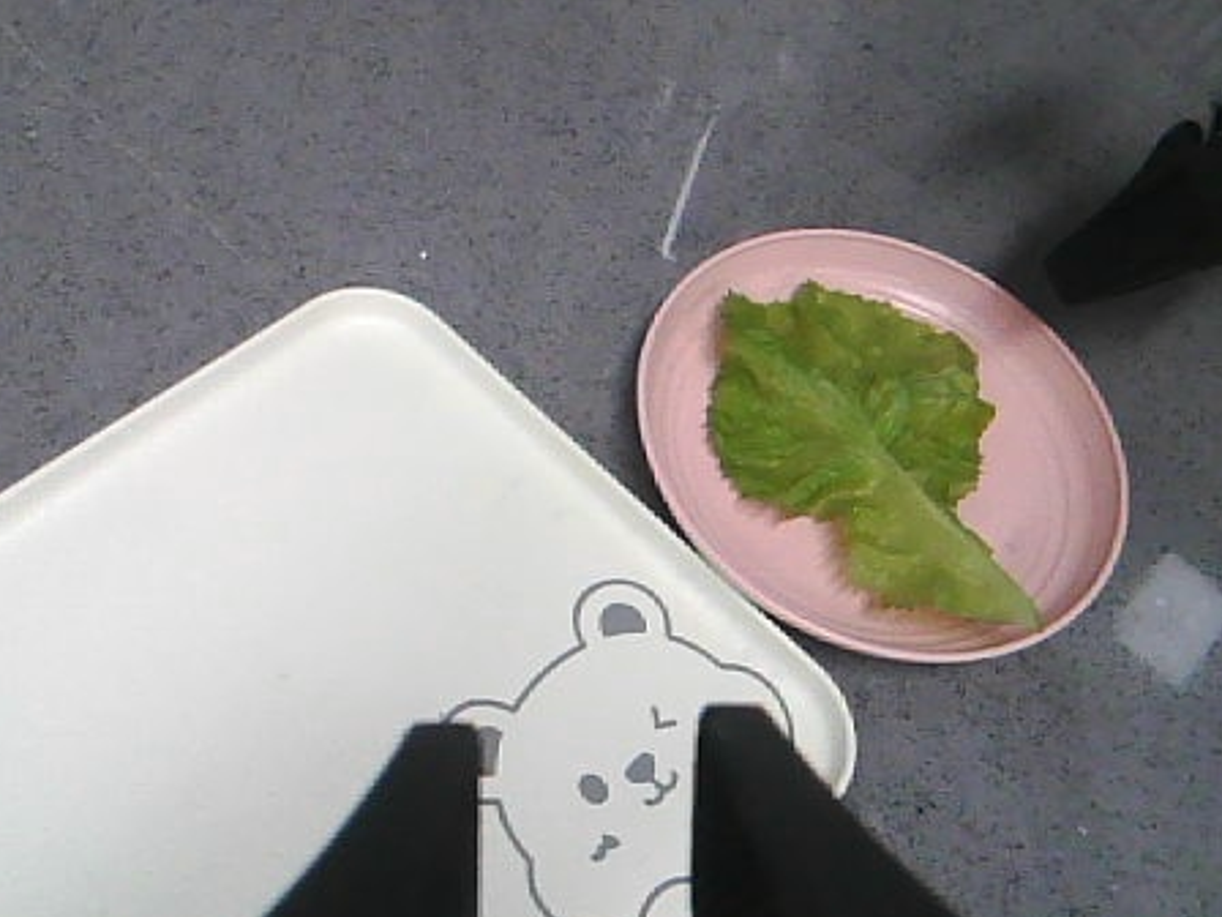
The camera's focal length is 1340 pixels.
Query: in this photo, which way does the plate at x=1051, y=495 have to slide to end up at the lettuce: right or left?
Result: left
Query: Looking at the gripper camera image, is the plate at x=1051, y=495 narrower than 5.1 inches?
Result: no
